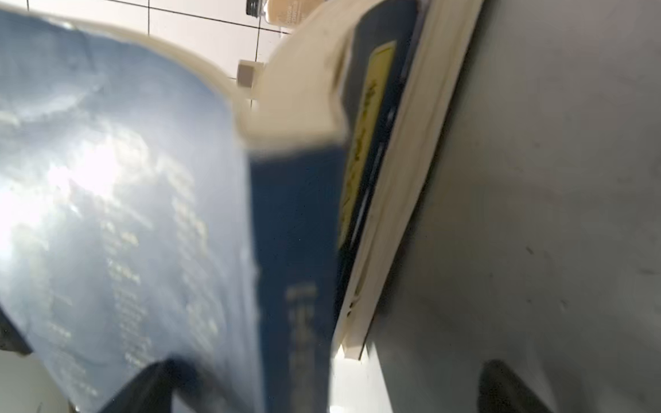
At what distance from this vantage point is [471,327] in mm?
128

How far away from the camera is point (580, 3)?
0.290 ft

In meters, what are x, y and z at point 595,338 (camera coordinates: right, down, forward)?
(0.056, 0.026, 0.085)

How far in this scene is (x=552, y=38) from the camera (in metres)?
0.097

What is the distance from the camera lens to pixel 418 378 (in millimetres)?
159

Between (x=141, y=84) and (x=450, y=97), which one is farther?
(x=450, y=97)

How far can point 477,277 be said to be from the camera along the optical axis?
4.94 inches

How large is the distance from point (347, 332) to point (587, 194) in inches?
5.41

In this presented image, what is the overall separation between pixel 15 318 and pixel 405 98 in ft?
0.497

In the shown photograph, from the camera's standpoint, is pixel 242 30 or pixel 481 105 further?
pixel 242 30

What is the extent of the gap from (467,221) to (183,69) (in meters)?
0.104

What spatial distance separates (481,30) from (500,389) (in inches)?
4.05

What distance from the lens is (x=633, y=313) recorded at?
0.255 ft

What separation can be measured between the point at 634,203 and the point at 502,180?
40 millimetres

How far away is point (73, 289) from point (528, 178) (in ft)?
0.415

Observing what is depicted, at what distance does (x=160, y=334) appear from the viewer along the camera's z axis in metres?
0.093

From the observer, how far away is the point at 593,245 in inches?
3.40

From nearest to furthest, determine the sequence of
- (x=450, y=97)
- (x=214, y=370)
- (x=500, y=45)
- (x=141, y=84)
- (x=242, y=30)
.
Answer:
(x=141, y=84) < (x=214, y=370) < (x=500, y=45) < (x=450, y=97) < (x=242, y=30)

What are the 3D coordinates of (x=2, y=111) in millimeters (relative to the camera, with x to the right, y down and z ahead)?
(-74, -20, 84)

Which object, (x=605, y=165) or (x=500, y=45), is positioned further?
(x=500, y=45)

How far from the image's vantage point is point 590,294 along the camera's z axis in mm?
87

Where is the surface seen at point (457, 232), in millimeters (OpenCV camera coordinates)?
(45, 8, 138)

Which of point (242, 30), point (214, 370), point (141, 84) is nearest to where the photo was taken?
point (141, 84)
